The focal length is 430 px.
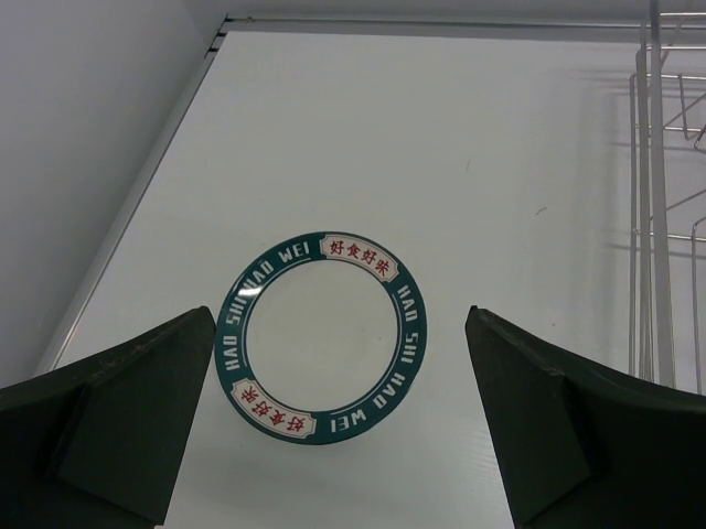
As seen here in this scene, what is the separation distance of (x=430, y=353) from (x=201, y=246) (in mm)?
246

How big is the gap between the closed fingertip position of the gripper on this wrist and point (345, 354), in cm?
21.0

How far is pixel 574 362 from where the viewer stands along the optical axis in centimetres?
9.4

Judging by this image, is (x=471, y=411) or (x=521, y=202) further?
(x=521, y=202)

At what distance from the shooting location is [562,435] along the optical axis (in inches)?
3.29

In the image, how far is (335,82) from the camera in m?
0.500

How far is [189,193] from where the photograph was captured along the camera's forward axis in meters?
0.462

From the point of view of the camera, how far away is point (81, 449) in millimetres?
79

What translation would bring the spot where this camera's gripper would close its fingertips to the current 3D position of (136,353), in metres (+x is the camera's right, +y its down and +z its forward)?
(-0.045, 0.002, -0.048)

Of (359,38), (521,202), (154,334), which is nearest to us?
(154,334)

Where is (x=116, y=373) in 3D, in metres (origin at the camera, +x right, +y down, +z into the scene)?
(-0.051, 0.023, 0.091)

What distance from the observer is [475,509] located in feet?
0.966

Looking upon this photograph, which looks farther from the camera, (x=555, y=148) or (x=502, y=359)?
(x=555, y=148)

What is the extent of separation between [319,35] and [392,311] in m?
0.384

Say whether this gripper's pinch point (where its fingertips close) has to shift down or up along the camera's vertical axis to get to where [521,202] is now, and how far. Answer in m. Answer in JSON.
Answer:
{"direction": "up", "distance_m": 0.076}

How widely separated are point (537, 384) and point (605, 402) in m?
0.025

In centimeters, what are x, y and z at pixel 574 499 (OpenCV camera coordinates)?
(4.0, 4.4, 7.9)

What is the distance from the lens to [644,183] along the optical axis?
38.0 centimetres

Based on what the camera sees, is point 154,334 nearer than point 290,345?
Yes

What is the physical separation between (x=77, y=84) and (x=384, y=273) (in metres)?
0.428

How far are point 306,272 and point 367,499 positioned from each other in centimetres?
18.9

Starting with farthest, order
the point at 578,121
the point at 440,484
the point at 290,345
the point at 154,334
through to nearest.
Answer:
the point at 578,121 > the point at 290,345 > the point at 440,484 > the point at 154,334

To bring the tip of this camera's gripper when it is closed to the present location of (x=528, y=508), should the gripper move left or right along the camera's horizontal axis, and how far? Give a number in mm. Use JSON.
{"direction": "right", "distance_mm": 47}

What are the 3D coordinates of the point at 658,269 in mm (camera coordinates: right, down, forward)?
(238, 3, 338)

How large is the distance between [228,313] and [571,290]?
0.291 metres

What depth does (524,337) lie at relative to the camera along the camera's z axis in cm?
11.2

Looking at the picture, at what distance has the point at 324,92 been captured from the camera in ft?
1.629
